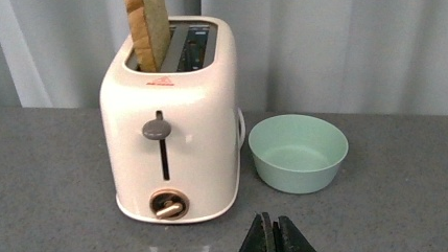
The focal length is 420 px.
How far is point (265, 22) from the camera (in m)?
0.594
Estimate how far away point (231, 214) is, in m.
0.466
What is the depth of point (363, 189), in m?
0.505
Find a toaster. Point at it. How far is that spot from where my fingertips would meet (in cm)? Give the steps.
Where the fingertips would meet: pixel (267, 229), depth ≈ 10.2 cm
Toaster: pixel (174, 130), depth ≈ 36.7 cm
Forward = object depth − fingertip depth = 36.7 − 10.2 = 26.5 cm
Right of the fingertips ≈ -5.9 cm
Down from the fingertips ≈ -3.2 cm
Total distance = √(forward² + right² + down²) = √(26.5² + (-5.9)² + (-3.2)²) = 27.3 cm
